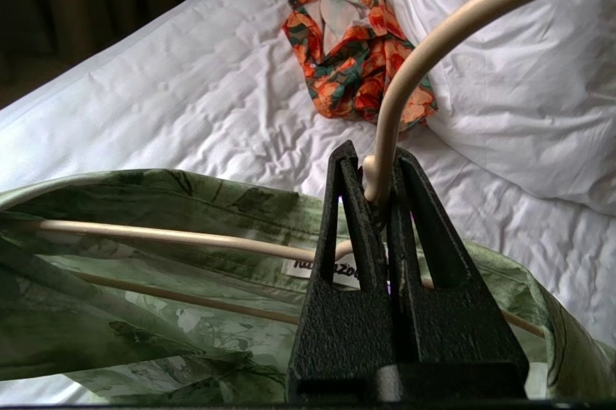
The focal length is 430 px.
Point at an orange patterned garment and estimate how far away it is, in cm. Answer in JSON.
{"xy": [341, 20], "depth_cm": 89.9}
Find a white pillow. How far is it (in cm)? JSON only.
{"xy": [578, 112], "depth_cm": 77.4}
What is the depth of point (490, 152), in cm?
85.0
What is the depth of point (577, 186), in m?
0.83
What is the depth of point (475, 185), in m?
0.86
